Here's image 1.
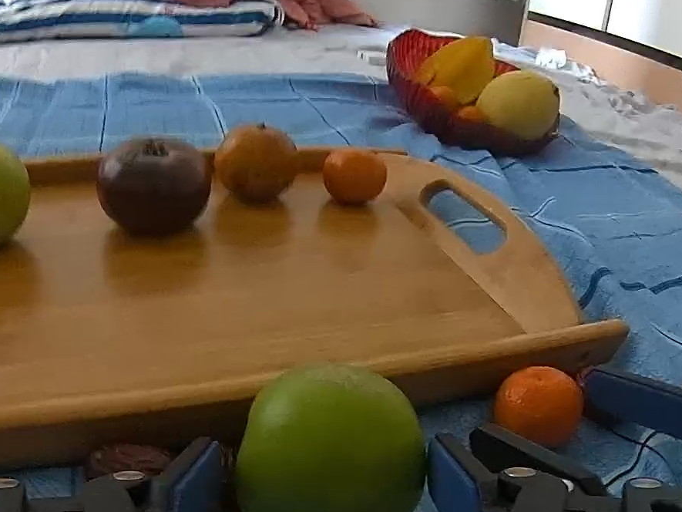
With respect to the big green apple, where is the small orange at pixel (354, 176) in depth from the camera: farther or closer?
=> Farther.
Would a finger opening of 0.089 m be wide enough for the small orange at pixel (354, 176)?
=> Yes.
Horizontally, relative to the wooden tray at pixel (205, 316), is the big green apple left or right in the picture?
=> Right.
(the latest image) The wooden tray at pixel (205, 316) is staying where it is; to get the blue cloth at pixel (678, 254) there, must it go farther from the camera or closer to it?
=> Closer.
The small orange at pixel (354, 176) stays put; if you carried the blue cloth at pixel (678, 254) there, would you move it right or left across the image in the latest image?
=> Left.
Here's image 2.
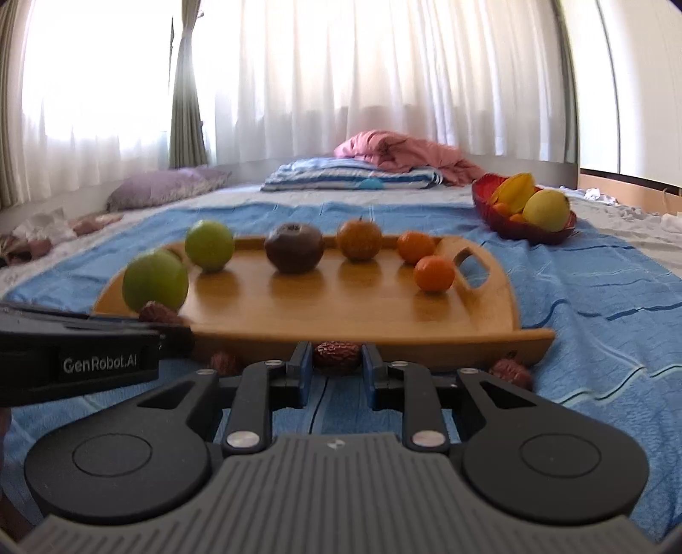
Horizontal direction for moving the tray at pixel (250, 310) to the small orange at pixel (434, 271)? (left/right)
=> Right.
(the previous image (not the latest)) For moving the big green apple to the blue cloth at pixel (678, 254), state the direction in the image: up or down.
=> Up.
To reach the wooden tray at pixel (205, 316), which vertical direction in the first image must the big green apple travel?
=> Up.
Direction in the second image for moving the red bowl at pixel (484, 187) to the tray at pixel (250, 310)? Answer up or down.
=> Down.
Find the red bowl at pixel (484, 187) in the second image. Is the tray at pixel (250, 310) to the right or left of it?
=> Left.
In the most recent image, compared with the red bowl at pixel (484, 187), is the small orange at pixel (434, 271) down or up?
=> Down.
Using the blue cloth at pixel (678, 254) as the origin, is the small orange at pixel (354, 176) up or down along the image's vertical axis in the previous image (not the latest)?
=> Up.
